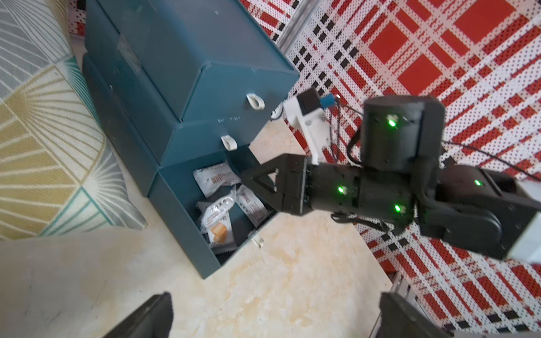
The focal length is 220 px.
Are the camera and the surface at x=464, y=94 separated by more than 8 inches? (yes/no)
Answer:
Yes
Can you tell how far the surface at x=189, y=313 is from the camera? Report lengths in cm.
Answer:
28.1 centimeters
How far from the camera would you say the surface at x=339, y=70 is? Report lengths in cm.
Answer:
67.2 centimeters
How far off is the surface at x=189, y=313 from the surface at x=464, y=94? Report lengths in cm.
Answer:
66.5 centimeters
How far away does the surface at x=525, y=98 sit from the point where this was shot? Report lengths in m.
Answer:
0.441 meters
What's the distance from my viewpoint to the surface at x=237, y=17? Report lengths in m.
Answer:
0.329 meters
